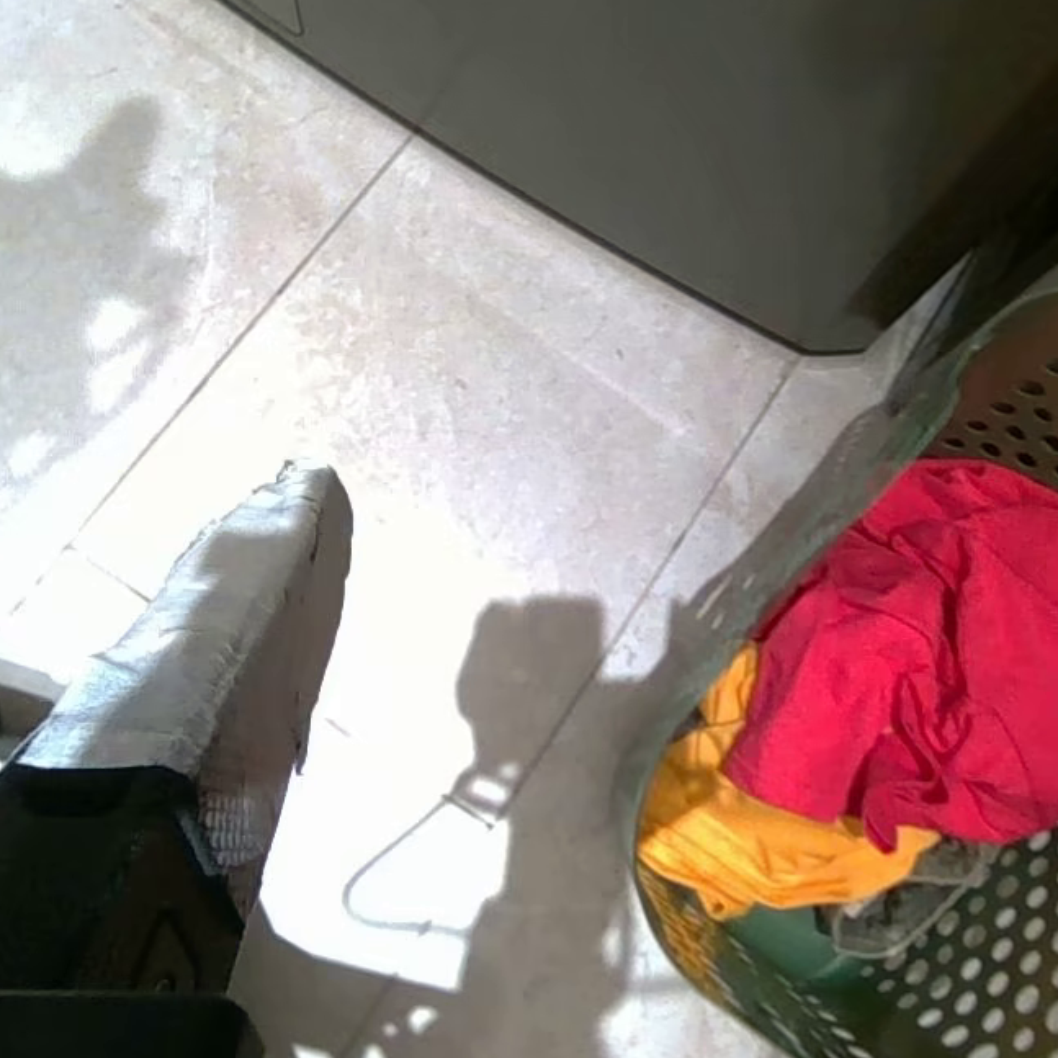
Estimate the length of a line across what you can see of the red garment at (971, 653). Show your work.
Physical span ~ 22.3 cm
Opposite edges: (904, 823), (1039, 484)
Apparent span = sqrt((1039 - 904)**2 + (823 - 484)**2) = 365 px
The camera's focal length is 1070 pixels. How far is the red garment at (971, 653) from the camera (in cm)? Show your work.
Depth = focal length * physical span / apparent span = 1070 * 22.3 / 365 = 65.4 cm
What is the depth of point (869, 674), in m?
0.617
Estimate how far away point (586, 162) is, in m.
0.695
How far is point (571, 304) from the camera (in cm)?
77.8
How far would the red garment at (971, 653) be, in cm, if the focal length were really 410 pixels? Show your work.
Depth = focal length * physical span / apparent span = 410 * 22.3 / 365 = 25.0 cm
